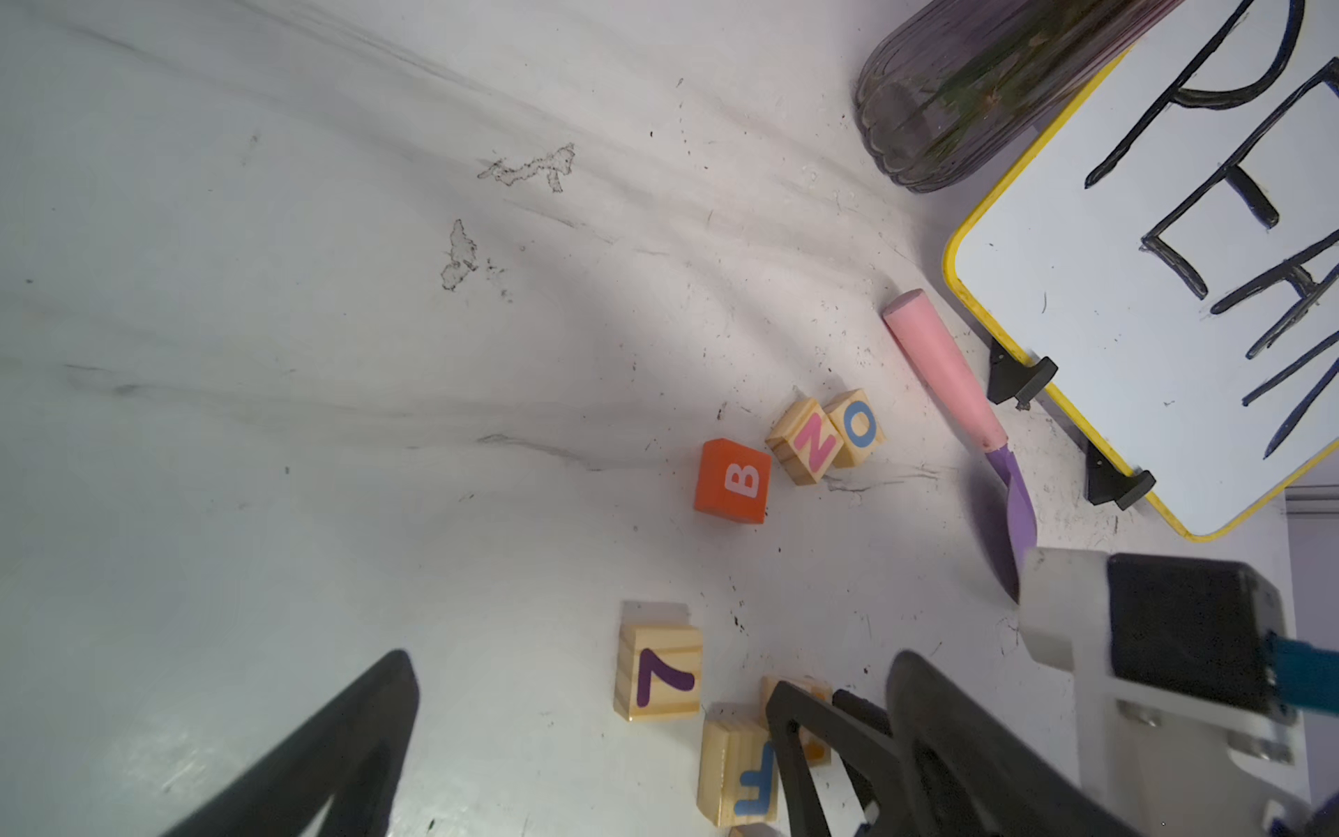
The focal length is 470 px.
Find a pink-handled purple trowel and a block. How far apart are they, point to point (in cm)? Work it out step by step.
Pink-handled purple trowel: pixel (913, 321), depth: about 28.0 cm
Block: pixel (732, 472), depth: about 20.6 cm
Difference in the image plane: about 14.2 cm
Depth difference = 28.0 - 20.6 = 7.4 cm
Straight-line distance = sqrt(difference in the image plane^2 + depth difference^2) = sqrt(14.2^2 + 7.4^2) = 16.0 cm
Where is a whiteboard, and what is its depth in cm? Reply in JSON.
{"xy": [1160, 274], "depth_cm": 30.7}
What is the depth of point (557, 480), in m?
0.186
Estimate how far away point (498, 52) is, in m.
0.207
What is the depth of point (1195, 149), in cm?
28.3
